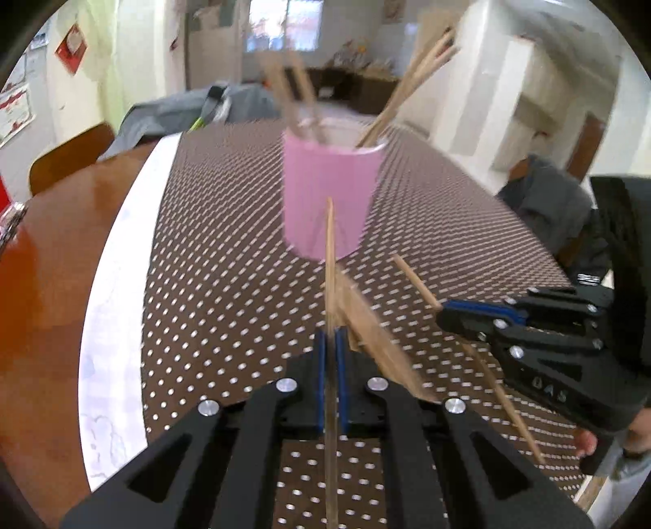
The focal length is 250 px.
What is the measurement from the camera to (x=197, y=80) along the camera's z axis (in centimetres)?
223.1

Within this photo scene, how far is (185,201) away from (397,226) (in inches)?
10.36

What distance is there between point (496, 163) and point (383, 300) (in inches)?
143.30

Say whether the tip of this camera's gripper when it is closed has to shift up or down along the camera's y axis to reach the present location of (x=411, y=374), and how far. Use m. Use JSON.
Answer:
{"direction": "down", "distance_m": 0.040}

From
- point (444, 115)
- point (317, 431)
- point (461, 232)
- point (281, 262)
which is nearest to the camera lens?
point (317, 431)

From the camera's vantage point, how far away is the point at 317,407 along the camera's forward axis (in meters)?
0.07

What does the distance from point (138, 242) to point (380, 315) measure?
0.26 metres

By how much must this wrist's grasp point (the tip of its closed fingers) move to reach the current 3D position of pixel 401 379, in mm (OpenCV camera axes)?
(52, 41, 28)

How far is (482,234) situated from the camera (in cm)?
30.4

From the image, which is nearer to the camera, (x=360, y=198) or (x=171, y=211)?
(x=360, y=198)

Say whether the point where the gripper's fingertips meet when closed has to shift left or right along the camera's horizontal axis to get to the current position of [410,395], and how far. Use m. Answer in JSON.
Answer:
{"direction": "right", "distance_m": 0.027}

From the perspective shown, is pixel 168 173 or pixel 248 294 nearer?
pixel 248 294

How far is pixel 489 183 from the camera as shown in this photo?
2.32 m

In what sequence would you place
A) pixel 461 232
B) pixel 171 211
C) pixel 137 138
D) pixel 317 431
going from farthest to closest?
pixel 137 138
pixel 461 232
pixel 171 211
pixel 317 431

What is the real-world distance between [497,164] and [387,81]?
201.3 cm

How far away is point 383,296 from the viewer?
0.21 meters

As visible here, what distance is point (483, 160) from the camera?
2690mm

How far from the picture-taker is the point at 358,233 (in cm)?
23.6

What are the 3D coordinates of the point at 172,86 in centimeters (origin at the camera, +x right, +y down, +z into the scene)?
(-139.9, -167.4, 144.6)

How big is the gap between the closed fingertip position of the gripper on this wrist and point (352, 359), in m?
0.04

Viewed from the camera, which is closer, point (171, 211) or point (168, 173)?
point (171, 211)

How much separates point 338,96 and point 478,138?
2586 mm

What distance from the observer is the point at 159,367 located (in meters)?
0.14

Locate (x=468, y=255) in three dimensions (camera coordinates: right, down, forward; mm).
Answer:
(170, -20, 267)

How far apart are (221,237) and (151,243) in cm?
8.3

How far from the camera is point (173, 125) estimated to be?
490mm

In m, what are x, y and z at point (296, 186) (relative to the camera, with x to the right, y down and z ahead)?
(-0.025, -0.068, 0.190)
